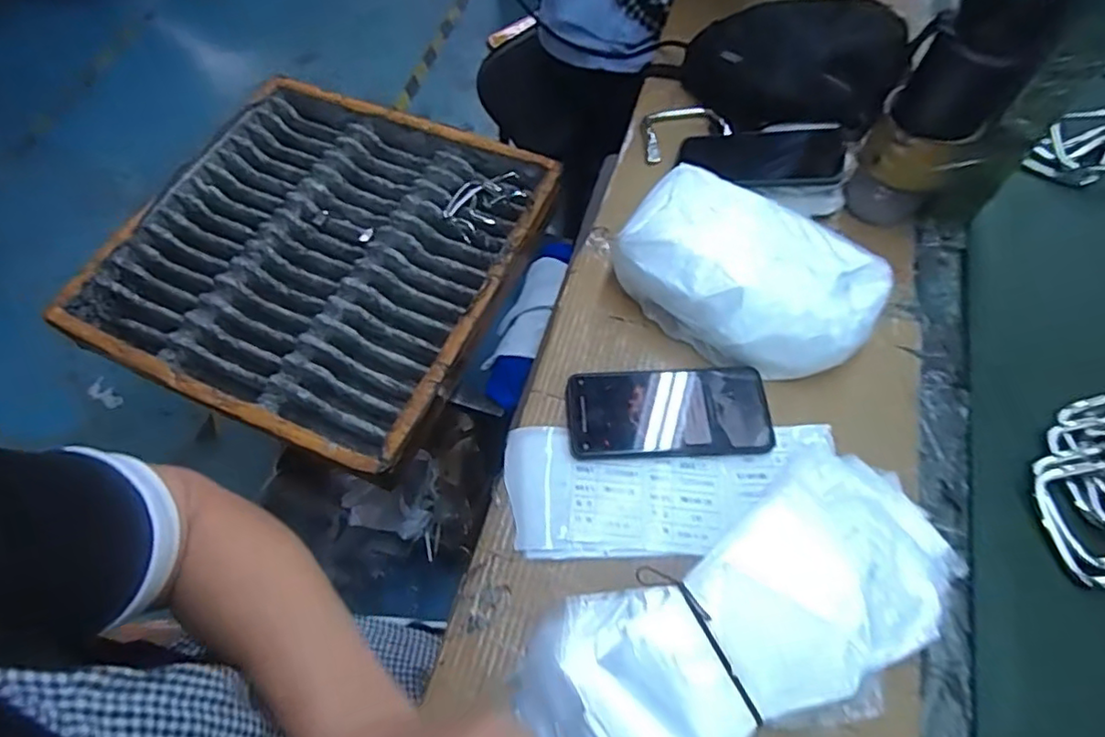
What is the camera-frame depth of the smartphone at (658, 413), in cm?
51.4
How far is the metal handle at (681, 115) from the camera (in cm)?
68.4
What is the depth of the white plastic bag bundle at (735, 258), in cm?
53.9
